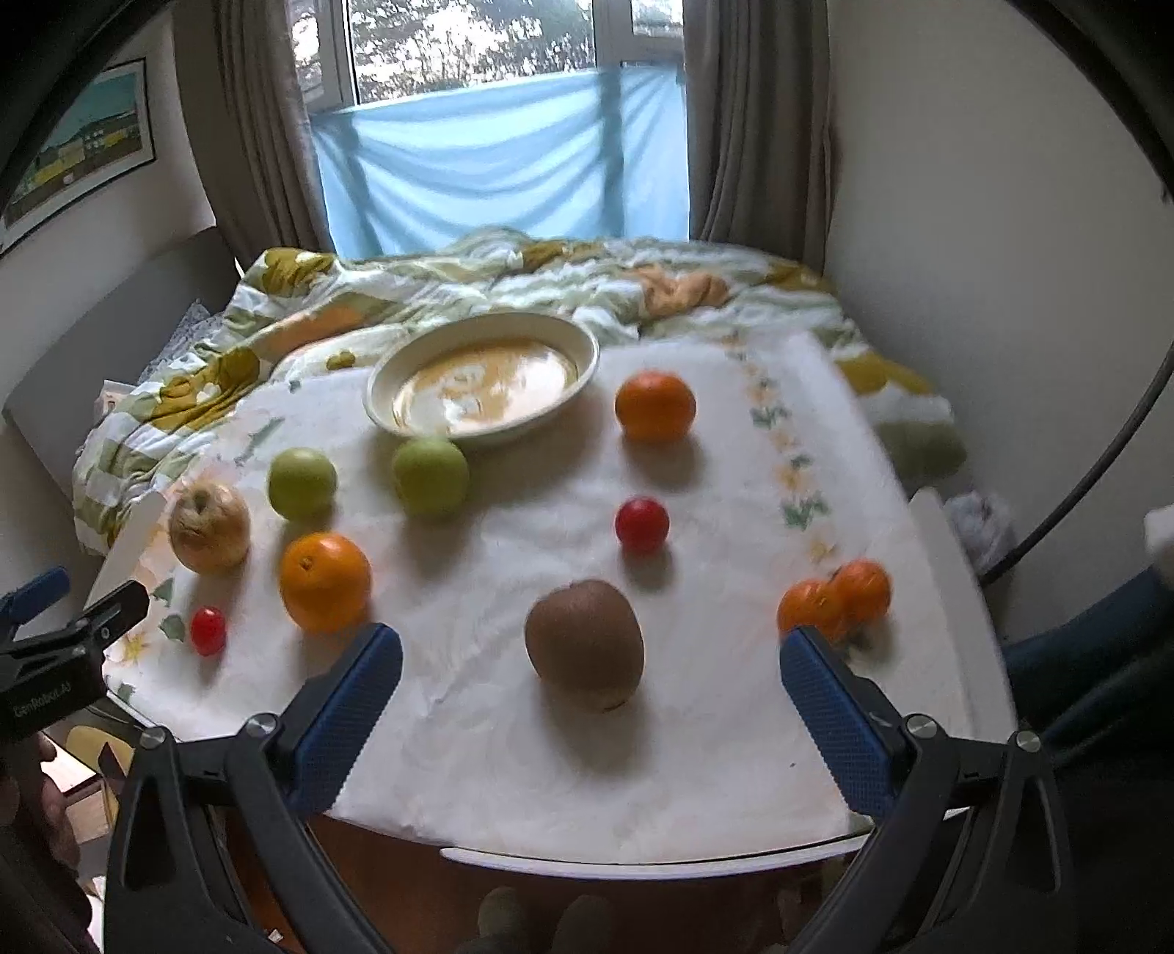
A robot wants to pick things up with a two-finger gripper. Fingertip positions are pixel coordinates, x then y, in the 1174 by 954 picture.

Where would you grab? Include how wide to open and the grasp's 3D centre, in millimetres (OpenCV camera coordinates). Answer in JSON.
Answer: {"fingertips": [[597, 532], [685, 538]], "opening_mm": 52, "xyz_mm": [31, 20, 261]}

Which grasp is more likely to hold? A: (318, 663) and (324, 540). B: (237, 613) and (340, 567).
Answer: A

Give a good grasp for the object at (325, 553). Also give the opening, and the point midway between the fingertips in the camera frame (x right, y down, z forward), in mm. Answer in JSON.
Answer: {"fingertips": [[277, 619], [393, 561]], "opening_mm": 86, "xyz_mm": [-150, 53, 231]}

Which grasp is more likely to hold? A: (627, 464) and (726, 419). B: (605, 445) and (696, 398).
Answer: B

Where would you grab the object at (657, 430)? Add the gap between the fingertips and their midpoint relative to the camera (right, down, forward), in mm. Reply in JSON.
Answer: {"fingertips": [[605, 401], [714, 430]], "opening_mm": 85, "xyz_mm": [52, -63, 323]}

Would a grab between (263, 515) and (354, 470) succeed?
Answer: Yes

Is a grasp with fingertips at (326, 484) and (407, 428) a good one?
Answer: No

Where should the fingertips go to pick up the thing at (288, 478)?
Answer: [[268, 525], [347, 464]]

